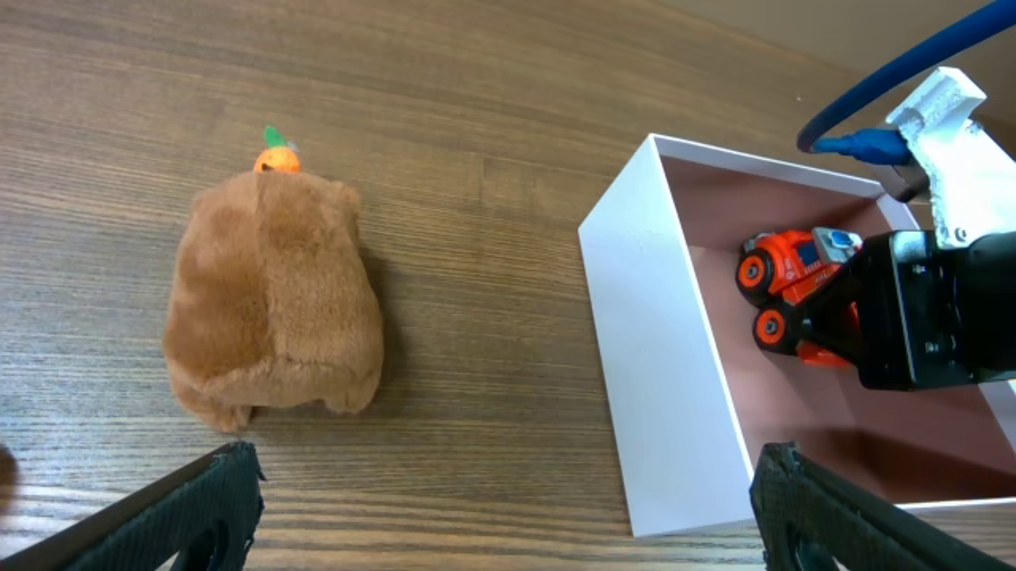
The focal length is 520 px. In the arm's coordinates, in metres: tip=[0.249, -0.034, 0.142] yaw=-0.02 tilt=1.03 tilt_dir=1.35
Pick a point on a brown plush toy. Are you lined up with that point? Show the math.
Brown plush toy: pixel (273, 343)
Spot straight below the gripper: (393, 539)
Offset right in the image ~ -0.056 m
Offset up in the image ~ 0.054 m
Image right, in the arm's axes = (cos(yaw), sin(yaw)) = (cos(-0.02), sin(-0.02)) = (1.000, -0.020)
Image up, in the arm's axes = (-sin(yaw), cos(yaw)) = (0.020, 1.000)
Move = offset right * image right + offset up * image up = -0.056 * (1.000, -0.020) + 0.054 * (0.020, 1.000) = (-0.055, 0.055) m
Target = tip + move = (0.249, -0.034) + (-0.055, 0.055) = (0.194, 0.021) m
Length of the move = sqrt((-0.055)**2 + 0.055**2) = 0.078 m
Lined up (within 0.02 m)? 0.078 >= 0.02, so no
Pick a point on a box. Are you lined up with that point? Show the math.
Box: pixel (710, 397)
Spot straight below the gripper: (393, 539)
Offset right in the image ~ 0.110 m
Offset up in the image ~ 0.048 m
Image right, in the arm's axes = (cos(yaw), sin(yaw)) = (cos(-0.02), sin(-0.02)) = (1.000, -0.020)
Image up, in the arm's axes = (-sin(yaw), cos(yaw)) = (0.020, 1.000)
Move = offset right * image right + offset up * image up = 0.110 * (1.000, -0.020) + 0.048 * (0.020, 1.000) = (0.111, 0.046) m
Target = tip + move = (0.249, -0.034) + (0.111, 0.046) = (0.360, 0.012) m
Length of the move = sqrt(0.111**2 + 0.046**2) = 0.120 m
Lined up (within 0.02 m)? 0.120 >= 0.02, so no
